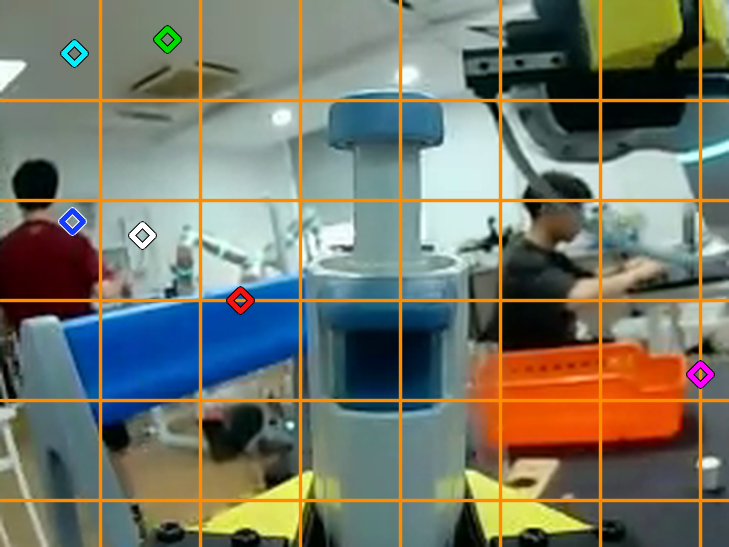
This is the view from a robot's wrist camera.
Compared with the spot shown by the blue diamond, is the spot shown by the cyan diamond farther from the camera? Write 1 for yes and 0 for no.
0
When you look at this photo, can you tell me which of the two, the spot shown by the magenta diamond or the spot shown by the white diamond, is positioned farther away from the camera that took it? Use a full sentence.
Looking at the spot shown by the magenta diamond and the spot shown by the white diamond, the one further back is the spot shown by the white diamond.
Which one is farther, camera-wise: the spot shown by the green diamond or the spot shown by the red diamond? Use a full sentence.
Of the spot shown by the green diamond and the spot shown by the red diamond, the camera is farther from the spot shown by the green diamond.
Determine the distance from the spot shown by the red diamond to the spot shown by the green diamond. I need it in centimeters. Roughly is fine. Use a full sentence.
From the spot shown by the red diamond to the spot shown by the green diamond it is 357 cm.
